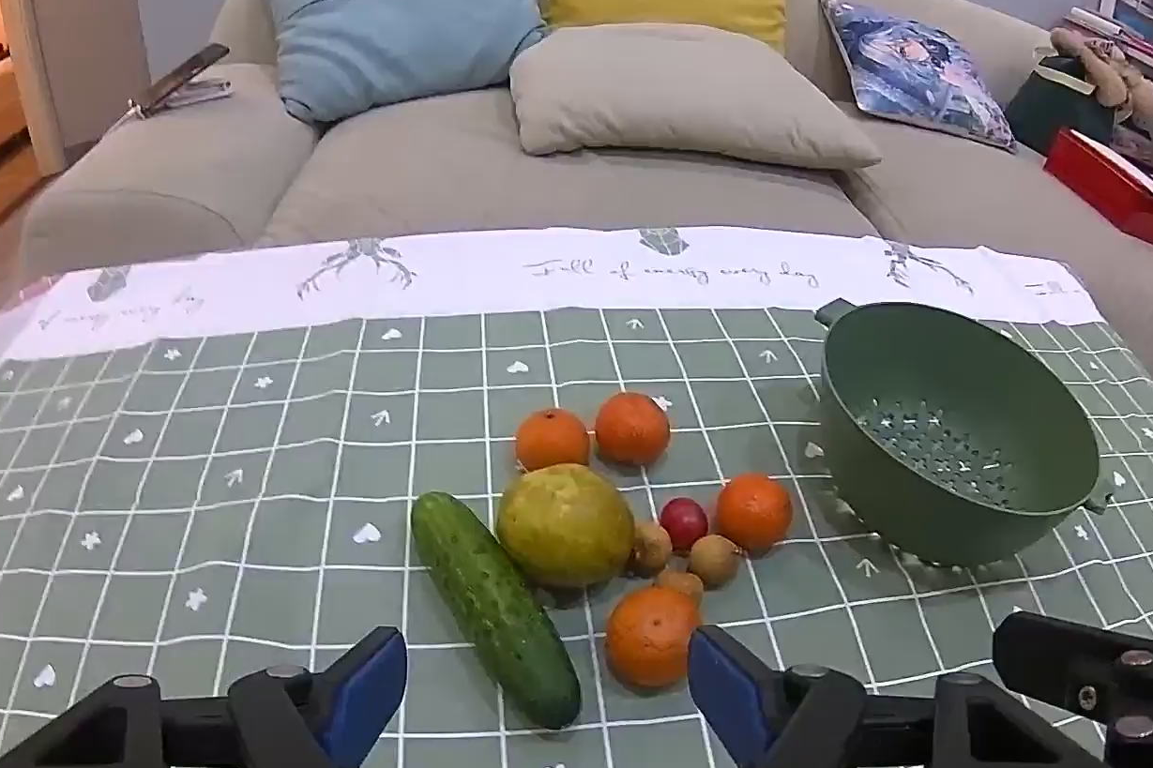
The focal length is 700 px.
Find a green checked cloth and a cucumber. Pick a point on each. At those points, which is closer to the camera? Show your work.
Green checked cloth: pixel (169, 504), depth ≈ 39.6 cm
Cucumber: pixel (494, 605), depth ≈ 31.5 cm
Comparison: 31.5 < 39.6
Closer to the camera: cucumber
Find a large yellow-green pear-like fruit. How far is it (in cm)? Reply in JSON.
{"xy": [565, 525], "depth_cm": 32.3}
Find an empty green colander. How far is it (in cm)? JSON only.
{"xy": [957, 429], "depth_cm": 44.7}
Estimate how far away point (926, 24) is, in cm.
106.7
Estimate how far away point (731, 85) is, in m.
0.76
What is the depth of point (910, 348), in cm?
44.2
